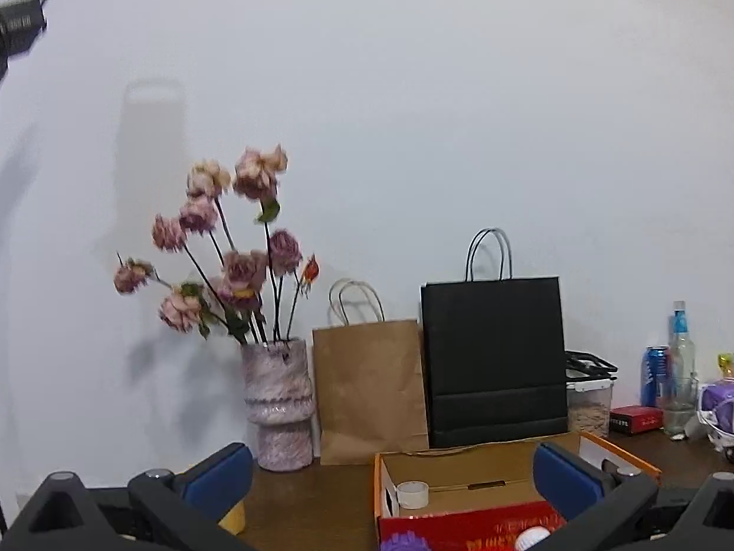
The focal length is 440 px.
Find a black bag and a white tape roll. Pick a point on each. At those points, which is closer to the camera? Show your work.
Black bag: pixel (494, 363), depth ~ 77.6 cm
White tape roll: pixel (413, 496), depth ~ 59.1 cm
Comparison: 59.1 < 77.6
Closer: white tape roll
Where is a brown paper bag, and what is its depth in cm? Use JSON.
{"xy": [370, 393], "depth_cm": 81.9}
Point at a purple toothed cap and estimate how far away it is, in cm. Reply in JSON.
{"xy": [404, 549], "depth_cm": 39.5}
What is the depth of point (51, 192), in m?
0.856
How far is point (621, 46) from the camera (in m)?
0.862
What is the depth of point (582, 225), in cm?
87.8
